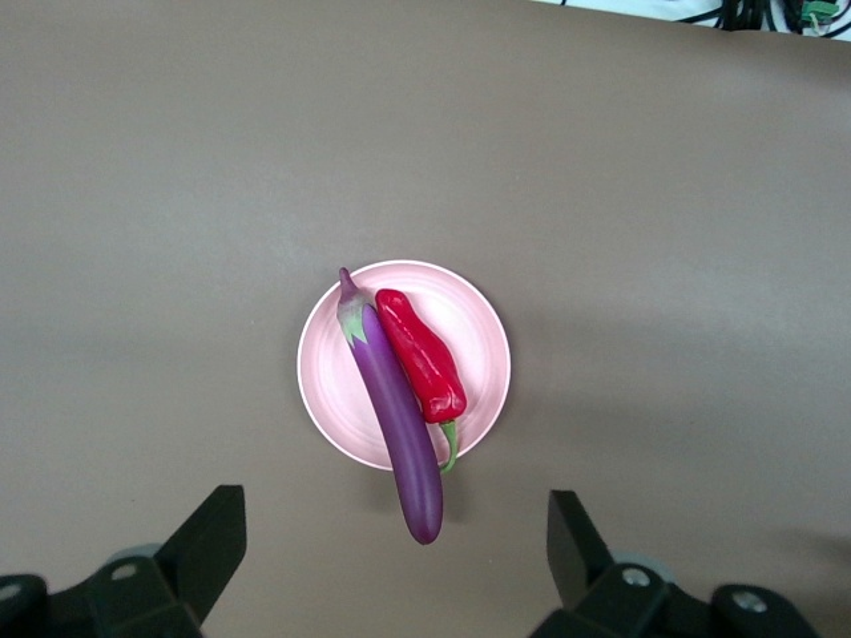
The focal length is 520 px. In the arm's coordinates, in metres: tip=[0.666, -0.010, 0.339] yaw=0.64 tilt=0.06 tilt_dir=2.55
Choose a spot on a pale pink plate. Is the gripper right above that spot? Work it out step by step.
Pale pink plate: at (447, 302)
Spot straight below the gripper: (425, 383)
Error right in the picture ~ 0.022 m
Error up in the picture ~ 0.072 m
Picture right, in the arm's axes = (cos(yaw), sin(yaw)) = (cos(0.64), sin(0.64)) = (0.802, 0.597)
Picture up, in the arm's axes = (-sin(yaw), cos(yaw)) = (-0.597, 0.802)
Move = error right * picture right + error up * picture up = 0.022 * (0.802, 0.597) + 0.072 * (-0.597, 0.802) = (-0.025, 0.071) m
Goal = tip + move = (0.666, -0.010) + (-0.025, 0.071) = (0.641, 0.061) m
Length of the move = sqrt((-0.025)**2 + 0.071**2) = 0.075 m
Lined up (within 0.02 m)? 0.075 >= 0.02, so no
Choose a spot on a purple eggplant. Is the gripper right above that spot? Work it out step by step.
Purple eggplant: at (406, 437)
Spot straight below the gripper: (425, 383)
Error right in the picture ~ -0.017 m
Error up in the picture ~ -0.045 m
Picture right, in the arm's axes = (cos(yaw), sin(yaw)) = (cos(0.64), sin(0.64)) = (0.802, 0.597)
Picture up, in the arm's axes = (-sin(yaw), cos(yaw)) = (-0.597, 0.802)
Move = error right * picture right + error up * picture up = -0.017 * (0.802, 0.597) + (-0.045) * (-0.597, 0.802) = (0.013, -0.046) m
Goal = tip + move = (0.666, -0.010) + (0.013, -0.046) = (0.679, -0.056) m
Length of the move = sqrt(0.013**2 + (-0.046)**2) = 0.048 m
Lined up (within 0.02 m)? 0.048 >= 0.02, so no
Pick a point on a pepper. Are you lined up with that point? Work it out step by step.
Pepper: at (427, 359)
Spot straight below the gripper: (425, 383)
Error right in the picture ~ 0.003 m
Error up in the picture ~ 0.022 m
Picture right, in the arm's axes = (cos(yaw), sin(yaw)) = (cos(0.64), sin(0.64)) = (0.802, 0.597)
Picture up, in the arm's axes = (-sin(yaw), cos(yaw)) = (-0.597, 0.802)
Move = error right * picture right + error up * picture up = 0.003 * (0.802, 0.597) + 0.022 * (-0.597, 0.802) = (-0.011, 0.019) m
Goal = tip + move = (0.666, -0.010) + (-0.011, 0.019) = (0.655, 0.009) m
Length of the move = sqrt((-0.011)**2 + 0.019**2) = 0.022 m
Lined up (within 0.02 m)? 0.022 >= 0.02, so no
